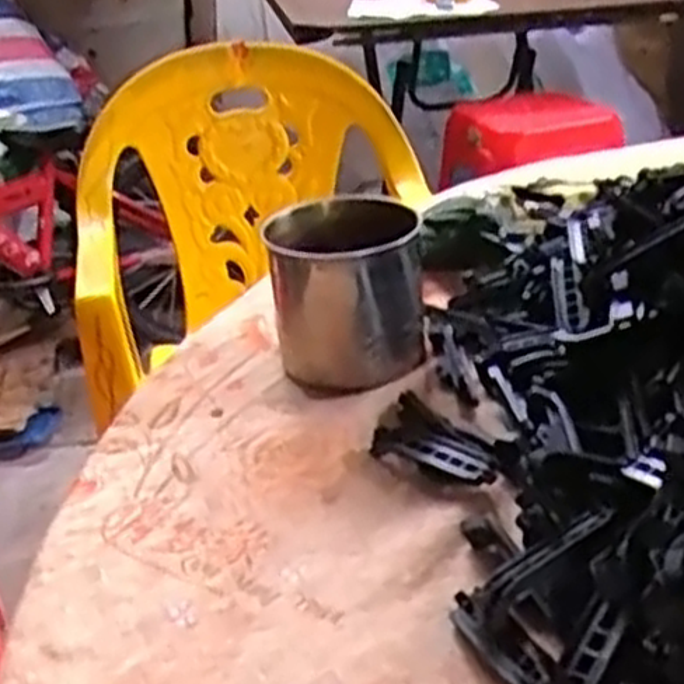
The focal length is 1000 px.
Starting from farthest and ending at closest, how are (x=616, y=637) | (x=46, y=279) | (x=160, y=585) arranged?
(x=46, y=279), (x=160, y=585), (x=616, y=637)

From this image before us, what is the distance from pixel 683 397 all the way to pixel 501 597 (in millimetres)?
137

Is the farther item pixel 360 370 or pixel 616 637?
pixel 360 370

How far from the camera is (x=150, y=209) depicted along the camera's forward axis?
2409 mm

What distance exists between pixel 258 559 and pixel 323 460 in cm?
7.8

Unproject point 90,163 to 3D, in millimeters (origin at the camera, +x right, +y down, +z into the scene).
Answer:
(-410, -291, 1624)

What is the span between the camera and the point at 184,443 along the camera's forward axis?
56.3cm

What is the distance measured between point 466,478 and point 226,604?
133 millimetres

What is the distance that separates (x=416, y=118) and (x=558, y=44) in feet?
1.440

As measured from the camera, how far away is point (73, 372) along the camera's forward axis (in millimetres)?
2332

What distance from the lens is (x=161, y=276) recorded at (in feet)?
7.684

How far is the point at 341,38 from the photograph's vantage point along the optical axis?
232.9 cm

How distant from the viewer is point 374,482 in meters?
0.520

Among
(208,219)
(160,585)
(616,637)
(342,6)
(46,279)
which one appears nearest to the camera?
(616,637)

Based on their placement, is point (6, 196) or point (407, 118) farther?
point (407, 118)

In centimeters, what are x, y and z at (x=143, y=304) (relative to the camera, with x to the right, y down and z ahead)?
(-46.5, -8.8, 235.9)

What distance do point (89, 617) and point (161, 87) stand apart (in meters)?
1.331

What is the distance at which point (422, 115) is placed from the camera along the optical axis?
9.368 ft

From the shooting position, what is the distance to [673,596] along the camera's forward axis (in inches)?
14.50

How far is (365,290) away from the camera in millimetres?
573

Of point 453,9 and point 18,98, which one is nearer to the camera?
point 453,9

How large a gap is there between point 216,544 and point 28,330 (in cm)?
187.7

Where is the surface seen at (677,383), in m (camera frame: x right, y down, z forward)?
(0.159, 0.019, 0.476)
